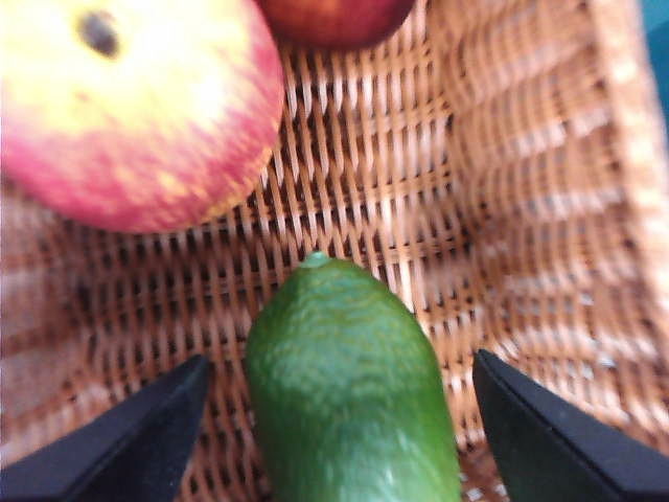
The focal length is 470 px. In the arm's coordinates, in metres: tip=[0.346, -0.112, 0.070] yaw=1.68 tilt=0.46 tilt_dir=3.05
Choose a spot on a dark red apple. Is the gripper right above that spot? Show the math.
Dark red apple: pixel (335, 16)
Going straight down, the gripper lands at: (346, 365)
Error right in the picture ≈ -0.004 m
Error up in the picture ≈ 0.090 m
Picture right, in the arm's axes = (cos(yaw), sin(yaw)) = (cos(1.68), sin(1.68)) = (-0.109, 0.994)
Picture up, in the arm's axes = (-sin(yaw), cos(yaw)) = (-0.994, -0.109)
Move = error right × picture right + error up × picture up = -0.004 × (-0.109, 0.994) + 0.090 × (-0.994, -0.109) = (-0.089, -0.014) m
Goal = tip + move = (0.346, -0.112) + (-0.089, -0.014) = (0.257, -0.126) m
Distance to move = √((-0.089)² + (-0.014)²) = 0.090 m
Lined up (within 0.02 m)? 0.090 ≥ 0.02, so no
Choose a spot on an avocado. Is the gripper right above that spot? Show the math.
Avocado: pixel (349, 403)
Going straight down, the gripper lands at: (346, 365)
Error right in the picture ≈ -0.002 m
Error up in the picture ≈ -0.007 m
Picture right, in the arm's axes = (cos(yaw), sin(yaw)) = (cos(1.68), sin(1.68)) = (-0.109, 0.994)
Picture up, in the arm's axes = (-sin(yaw), cos(yaw)) = (-0.994, -0.109)
Move = error right × picture right + error up × picture up = -0.002 × (-0.109, 0.994) + (-0.007) × (-0.994, -0.109) = (0.007, -0.001) m
Goal = tip + move = (0.346, -0.112) + (0.007, -0.001) = (0.353, -0.113) m
Distance to move = √(0.007² + (-0.001)²) = 0.007 m
Lined up (within 0.02 m)? 0.007 < 0.02, so yes
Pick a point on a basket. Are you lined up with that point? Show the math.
Basket: pixel (523, 209)
Going straight down, the gripper lands at: (346, 365)
Error right in the picture ≈ 0.057 m
Error up in the picture ≈ 0.045 m
Picture right, in the arm's axes = (cos(yaw), sin(yaw)) = (cos(1.68), sin(1.68)) = (-0.109, 0.994)
Picture up, in the arm's axes = (-sin(yaw), cos(yaw)) = (-0.994, -0.109)
Move = error right × picture right + error up × picture up = 0.057 × (-0.109, 0.994) + 0.045 × (-0.994, -0.109) = (-0.051, 0.052) m
Goal = tip + move = (0.346, -0.112) + (-0.051, 0.052) = (0.295, -0.060) m
Distance to move = √((-0.051)² + 0.052²) = 0.073 m
Lined up (within 0.02 m)? 0.073 ≥ 0.02, so no
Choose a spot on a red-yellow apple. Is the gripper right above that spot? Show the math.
Red-yellow apple: pixel (125, 105)
Going straight down, the gripper lands at: (346, 365)
Error right in the picture ≈ -0.046 m
Error up in the picture ≈ 0.055 m
Picture right, in the arm's axes = (cos(yaw), sin(yaw)) = (cos(1.68), sin(1.68)) = (-0.109, 0.994)
Picture up, in the arm's axes = (-sin(yaw), cos(yaw)) = (-0.994, -0.109)
Move = error right × picture right + error up × picture up = -0.046 × (-0.109, 0.994) + 0.055 × (-0.994, -0.109) = (-0.050, -0.052) m
Goal = tip + move = (0.346, -0.112) + (-0.050, -0.052) = (0.296, -0.164) m
Distance to move = √((-0.050)² + (-0.052)²) = 0.072 m
Lined up (within 0.02 m)? 0.072 ≥ 0.02, so no
